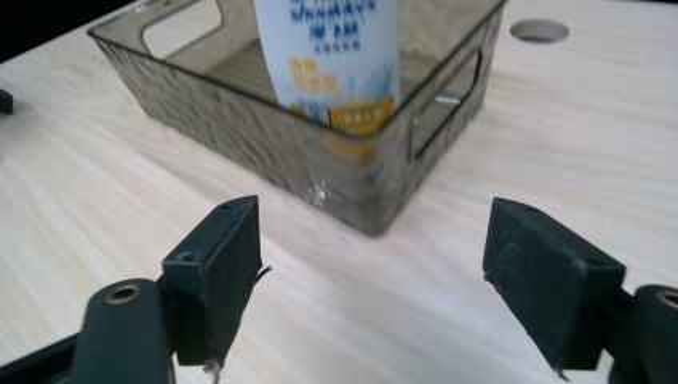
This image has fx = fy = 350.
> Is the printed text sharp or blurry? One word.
Blurry
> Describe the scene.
A translucent grey-brown basket with cut-out handles sits on a pale wood-grain table, holding a white container with blue and yellow printing. Two black gripper fingers reach in from the lower left and right. A round hole in the tabletop is visible at the upper right.
> The spot at pixel (549,316) is how far from the camera?
I'd estimate 7.3 centimetres.
> Given 15 centimetres, is the spot at pixel (208,292) nearer the camera than that?
Yes
> distance camera the spot at pixel (627,252)
The depth is 17.3 centimetres.
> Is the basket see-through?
Yes, the basket is made of a translucent material.
